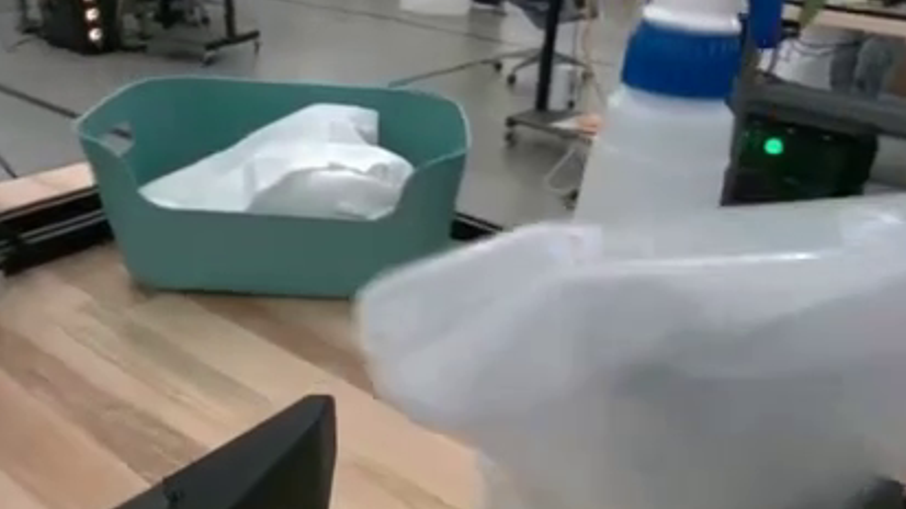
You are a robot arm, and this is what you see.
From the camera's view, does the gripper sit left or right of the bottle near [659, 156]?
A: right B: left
B
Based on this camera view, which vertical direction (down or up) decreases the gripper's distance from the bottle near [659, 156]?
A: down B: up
B
